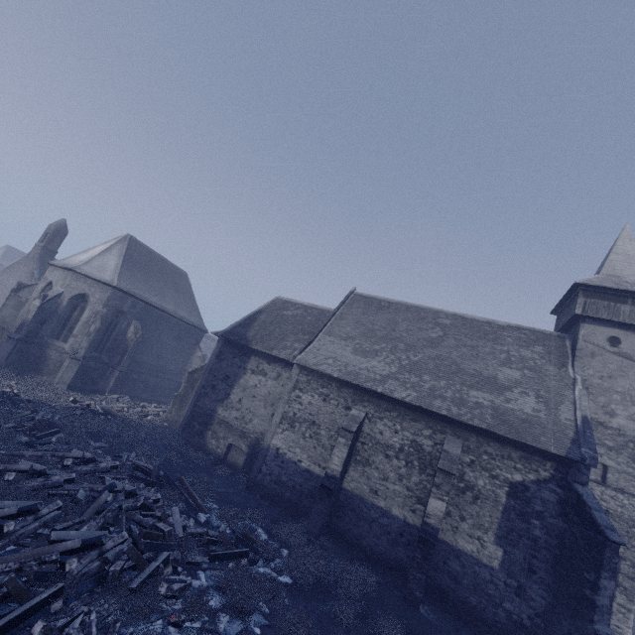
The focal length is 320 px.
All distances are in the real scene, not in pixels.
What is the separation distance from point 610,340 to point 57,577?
21.3m

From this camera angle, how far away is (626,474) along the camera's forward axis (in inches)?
518

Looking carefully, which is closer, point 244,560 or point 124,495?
point 244,560

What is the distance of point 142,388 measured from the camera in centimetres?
2647

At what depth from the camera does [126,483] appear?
1116 cm

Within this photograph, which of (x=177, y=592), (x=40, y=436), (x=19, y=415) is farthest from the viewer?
(x=19, y=415)

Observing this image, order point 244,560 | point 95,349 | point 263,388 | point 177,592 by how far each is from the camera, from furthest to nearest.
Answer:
point 95,349 → point 263,388 → point 244,560 → point 177,592

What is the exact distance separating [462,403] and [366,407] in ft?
14.4

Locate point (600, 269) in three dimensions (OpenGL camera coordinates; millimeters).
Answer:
(15097, 2565, -16922)

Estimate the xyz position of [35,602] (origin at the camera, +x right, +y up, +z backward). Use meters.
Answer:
(-5.07, -5.13, -5.71)

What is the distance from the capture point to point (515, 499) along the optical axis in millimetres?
12305

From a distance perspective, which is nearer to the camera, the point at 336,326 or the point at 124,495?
the point at 124,495

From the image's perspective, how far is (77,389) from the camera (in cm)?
2194

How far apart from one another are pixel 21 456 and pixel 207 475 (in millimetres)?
7842

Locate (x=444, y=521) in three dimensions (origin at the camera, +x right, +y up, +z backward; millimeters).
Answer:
(5127, -8263, -12867)

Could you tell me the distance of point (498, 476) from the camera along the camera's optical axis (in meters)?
12.8

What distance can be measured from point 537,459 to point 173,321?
2673 cm

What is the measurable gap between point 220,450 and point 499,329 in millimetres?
17344

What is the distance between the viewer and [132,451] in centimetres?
1549

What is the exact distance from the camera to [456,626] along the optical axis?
1122cm

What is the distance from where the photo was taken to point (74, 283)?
21766 millimetres

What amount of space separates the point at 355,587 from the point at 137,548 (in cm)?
712

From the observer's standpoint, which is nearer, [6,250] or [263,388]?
[263,388]
